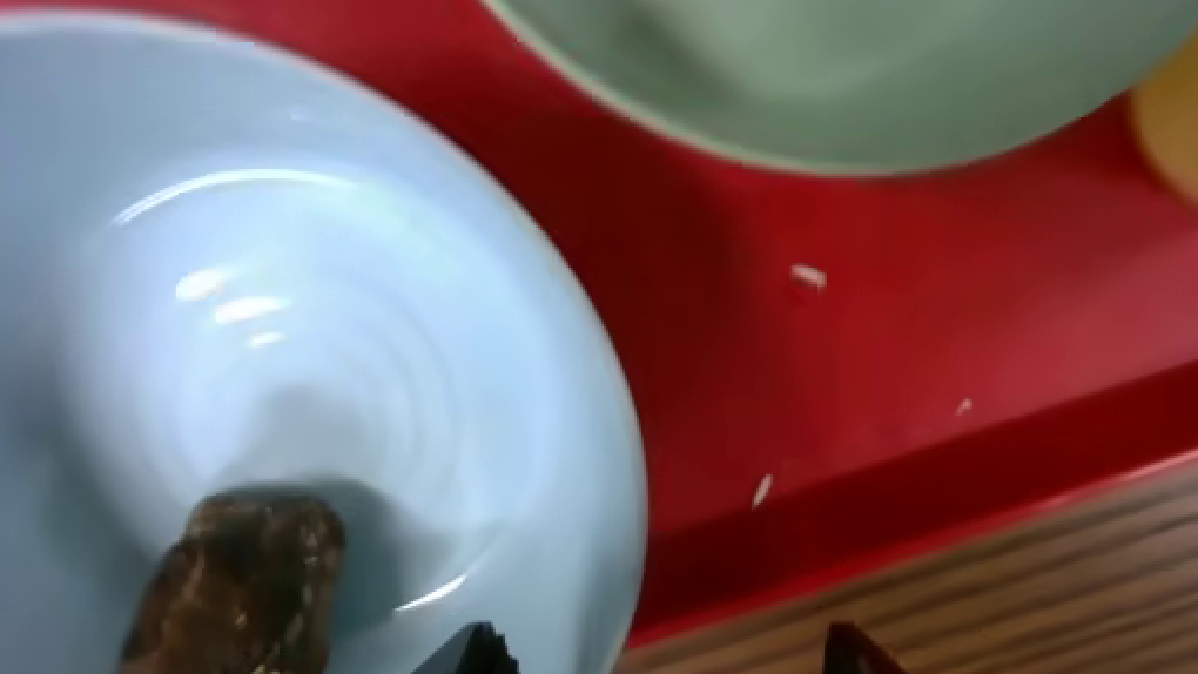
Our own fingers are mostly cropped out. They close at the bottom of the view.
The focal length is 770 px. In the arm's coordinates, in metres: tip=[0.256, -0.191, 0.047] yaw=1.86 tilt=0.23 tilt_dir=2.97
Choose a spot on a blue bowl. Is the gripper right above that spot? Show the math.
Blue bowl: at (386, 273)
Where the gripper would land: (655, 628)
Gap right in the image: about -0.041 m
Gap up in the image: about 0.044 m
Image right, in the arm's axes = (cos(yaw), sin(yaw)) = (cos(1.86), sin(1.86)) = (-0.285, 0.958)
Image up, in the arm's axes = (-sin(yaw), cos(yaw)) = (-0.958, -0.285)
Move = gap right * image right + gap up * image up = -0.041 * (-0.285, 0.958) + 0.044 * (-0.958, -0.285) = (-0.030, -0.052) m
Target = tip + move = (0.256, -0.191) + (-0.030, -0.052) = (0.226, -0.243) m
Distance to move = sqrt((-0.030)^2 + (-0.052)^2) = 0.060 m
Lined up (within 0.02 m)? 0.060 >= 0.02, so no
